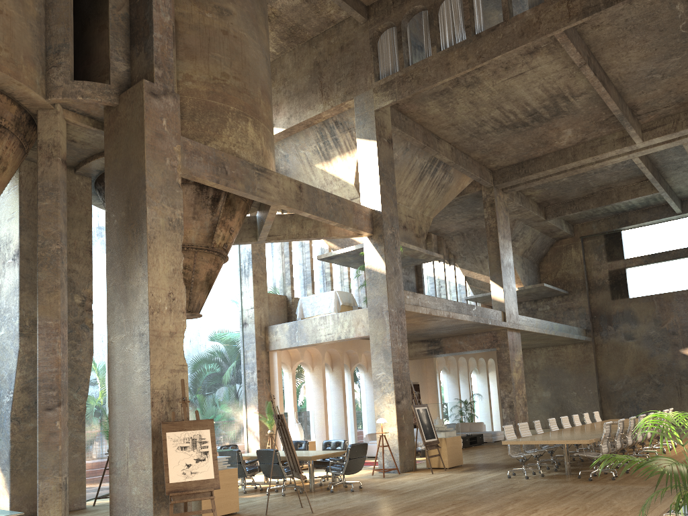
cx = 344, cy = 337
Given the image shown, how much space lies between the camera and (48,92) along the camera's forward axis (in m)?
8.71

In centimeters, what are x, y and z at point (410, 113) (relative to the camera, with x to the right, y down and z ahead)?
(181, -607, 1601)

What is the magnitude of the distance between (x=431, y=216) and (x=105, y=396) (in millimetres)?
32888

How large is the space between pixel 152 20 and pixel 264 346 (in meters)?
9.58

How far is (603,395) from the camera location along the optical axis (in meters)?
26.7

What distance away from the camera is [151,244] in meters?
8.32

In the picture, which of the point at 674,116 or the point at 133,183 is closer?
the point at 133,183

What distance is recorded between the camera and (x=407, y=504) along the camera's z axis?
9295 mm

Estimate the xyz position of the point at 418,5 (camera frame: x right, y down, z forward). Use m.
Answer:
(1.75, -7.83, 13.90)

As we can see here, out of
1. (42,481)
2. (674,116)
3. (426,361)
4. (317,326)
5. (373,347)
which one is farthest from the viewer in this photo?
(426,361)

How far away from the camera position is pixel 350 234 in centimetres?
1430

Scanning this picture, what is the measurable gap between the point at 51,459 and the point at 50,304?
2240 millimetres

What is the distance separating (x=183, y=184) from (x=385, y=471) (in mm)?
7293

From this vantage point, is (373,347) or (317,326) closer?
(373,347)

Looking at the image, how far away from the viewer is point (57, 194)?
28.9 ft

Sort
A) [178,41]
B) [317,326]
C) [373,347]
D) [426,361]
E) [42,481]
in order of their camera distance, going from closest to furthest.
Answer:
[42,481] < [178,41] < [373,347] < [317,326] < [426,361]

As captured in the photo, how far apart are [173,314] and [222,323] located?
173ft

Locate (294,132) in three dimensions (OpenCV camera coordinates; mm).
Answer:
(-1396, -5797, 16686)

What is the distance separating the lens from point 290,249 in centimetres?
1822

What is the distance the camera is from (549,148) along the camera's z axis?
18846 millimetres

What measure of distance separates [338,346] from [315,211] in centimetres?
716

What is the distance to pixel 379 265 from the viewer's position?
14.2 metres
